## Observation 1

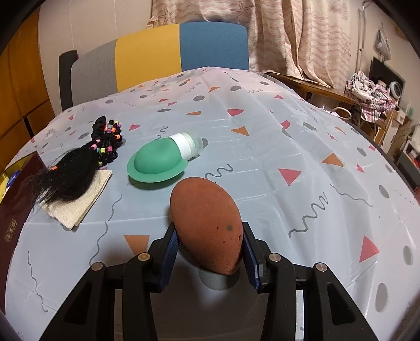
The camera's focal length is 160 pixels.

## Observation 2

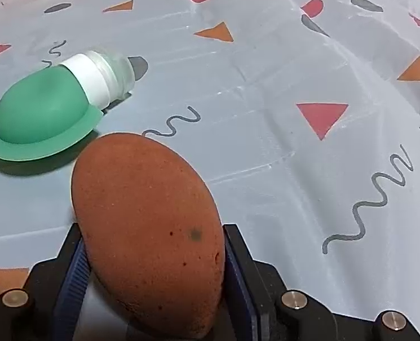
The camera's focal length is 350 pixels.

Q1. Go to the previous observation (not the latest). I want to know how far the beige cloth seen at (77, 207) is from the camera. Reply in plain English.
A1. Maybe 12.6 cm.

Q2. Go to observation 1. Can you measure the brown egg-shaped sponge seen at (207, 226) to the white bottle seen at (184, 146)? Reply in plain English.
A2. Estimated: 10.9 cm.

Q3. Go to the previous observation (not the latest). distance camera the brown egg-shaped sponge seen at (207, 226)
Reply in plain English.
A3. I'd say 9.4 cm.

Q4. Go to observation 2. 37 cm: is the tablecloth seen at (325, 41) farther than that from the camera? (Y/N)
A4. N

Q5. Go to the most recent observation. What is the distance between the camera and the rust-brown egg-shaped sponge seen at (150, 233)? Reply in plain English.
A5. Depth: 9.7 cm.

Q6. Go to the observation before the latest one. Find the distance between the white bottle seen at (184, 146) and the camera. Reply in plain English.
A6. 18.1 cm, roughly.

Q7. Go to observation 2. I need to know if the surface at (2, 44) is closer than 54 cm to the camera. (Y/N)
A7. Y

